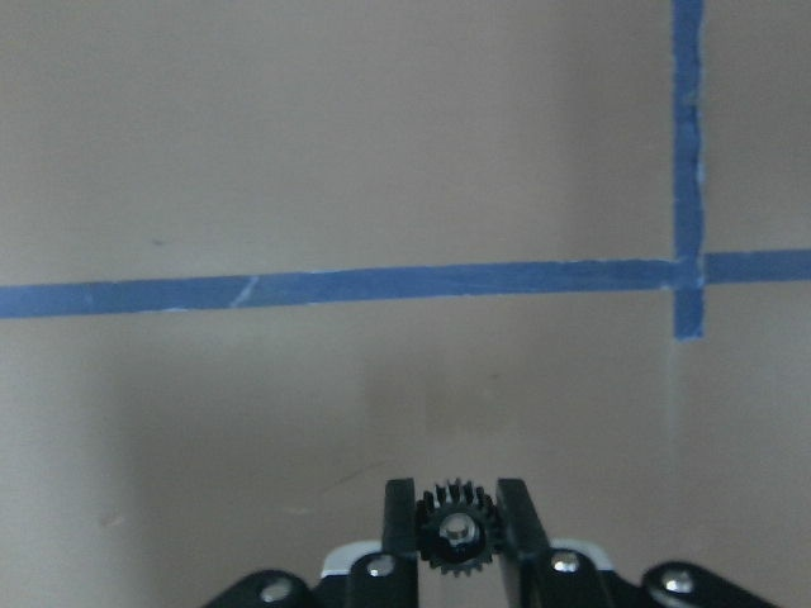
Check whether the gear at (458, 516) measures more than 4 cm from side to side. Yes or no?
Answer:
no
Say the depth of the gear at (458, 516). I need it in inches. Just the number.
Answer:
5.5
